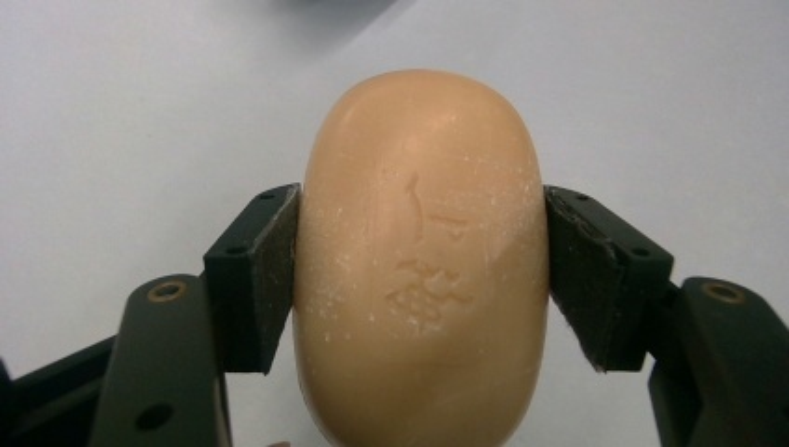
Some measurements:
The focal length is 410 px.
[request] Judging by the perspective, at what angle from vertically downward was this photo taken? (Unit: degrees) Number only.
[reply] 16
